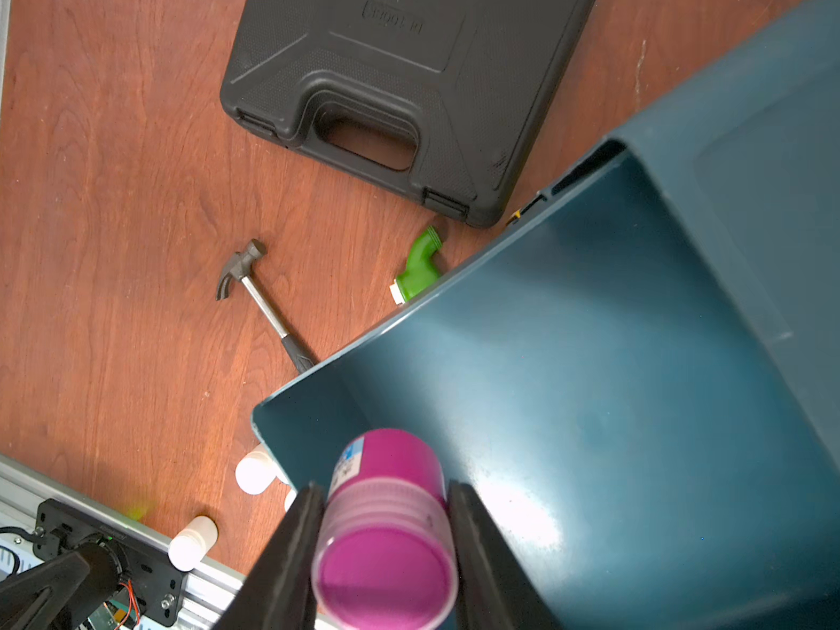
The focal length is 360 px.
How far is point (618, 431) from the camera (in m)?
0.160
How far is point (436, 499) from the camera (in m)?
0.078
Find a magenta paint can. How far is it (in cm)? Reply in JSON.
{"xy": [386, 543], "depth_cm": 6.7}
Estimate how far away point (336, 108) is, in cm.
27.1
